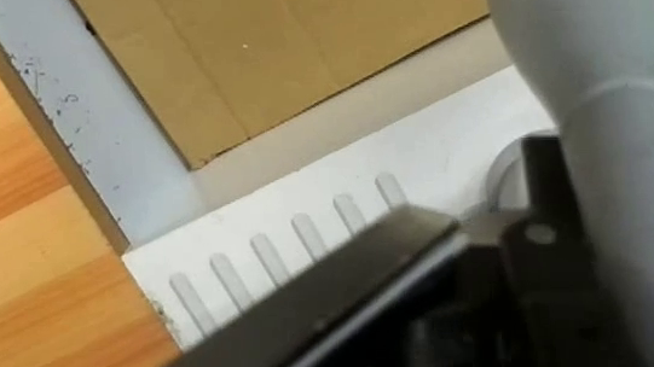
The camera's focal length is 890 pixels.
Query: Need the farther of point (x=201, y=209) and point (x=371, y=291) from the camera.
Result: point (x=201, y=209)
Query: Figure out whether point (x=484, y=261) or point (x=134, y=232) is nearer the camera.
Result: point (x=484, y=261)
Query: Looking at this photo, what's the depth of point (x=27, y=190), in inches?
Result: approx. 14.5 inches
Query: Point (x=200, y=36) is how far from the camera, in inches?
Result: approx. 17.1 inches
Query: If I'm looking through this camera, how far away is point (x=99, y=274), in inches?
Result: approx. 14.9 inches
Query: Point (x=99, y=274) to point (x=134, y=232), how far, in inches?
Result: approx. 0.9 inches
